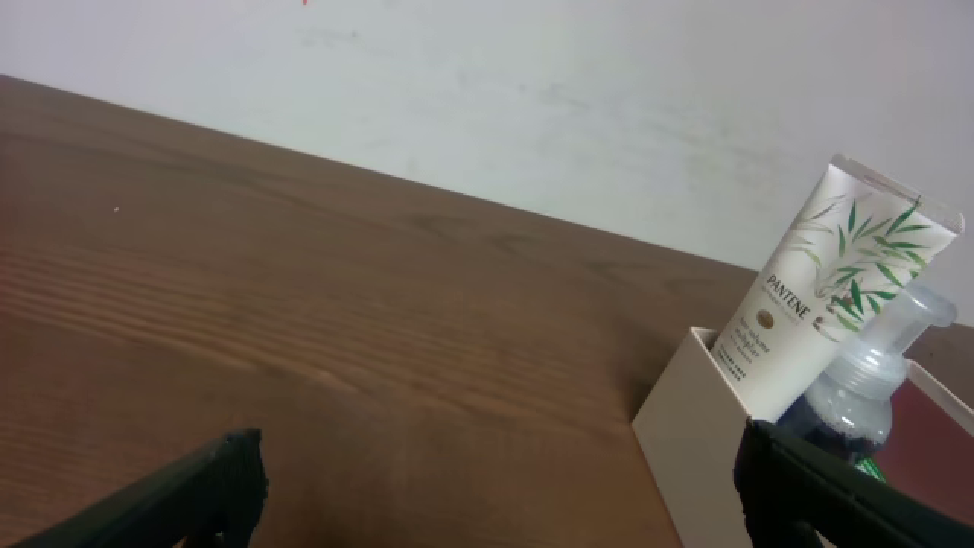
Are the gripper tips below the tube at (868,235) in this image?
yes
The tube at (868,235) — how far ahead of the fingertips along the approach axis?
136 millimeters
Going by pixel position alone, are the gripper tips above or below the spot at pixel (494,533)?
above
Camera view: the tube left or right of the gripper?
right
